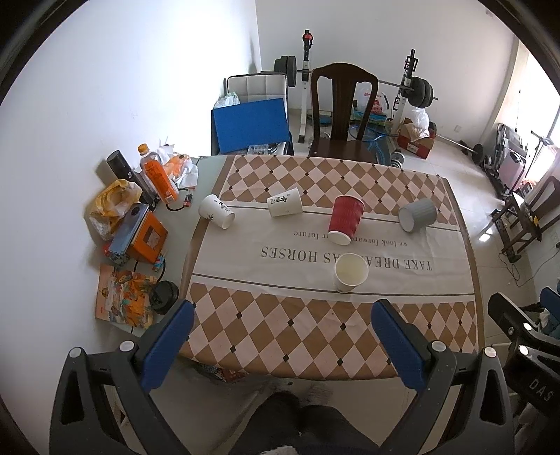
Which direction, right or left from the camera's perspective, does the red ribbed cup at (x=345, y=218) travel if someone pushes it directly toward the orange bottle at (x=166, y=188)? left
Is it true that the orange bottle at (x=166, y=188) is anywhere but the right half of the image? yes
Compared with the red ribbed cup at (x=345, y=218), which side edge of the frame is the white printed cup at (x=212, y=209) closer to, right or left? left
